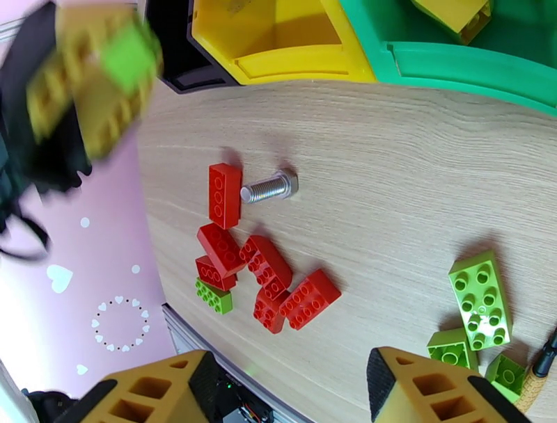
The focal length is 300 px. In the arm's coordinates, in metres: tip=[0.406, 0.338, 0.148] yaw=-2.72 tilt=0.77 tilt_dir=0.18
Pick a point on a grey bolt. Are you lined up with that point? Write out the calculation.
Grey bolt: pixel (270, 188)
Spot straight below the gripper: (428, 243)
Offset right in the image ≈ -0.123 m
Offset up in the image ≈ 0.026 m
Image right, in the arm's axes = (cos(yaw), sin(yaw)) = (cos(-2.72), sin(-2.72)) = (-0.912, -0.409)
Image up, in the arm's axes = (-sin(yaw), cos(yaw)) = (0.409, -0.912)
Move = offset right × image right + offset up × image up = -0.123 × (-0.912, -0.409) + 0.026 × (0.409, -0.912) = (0.123, 0.027) m
Goal = tip + move = (0.406, 0.338) + (0.123, 0.027) = (0.529, 0.365) m
Length of the move = √(0.123² + 0.027²) = 0.126 m
Lined up (within 0.02 m)? 0.126 ≥ 0.02, so no
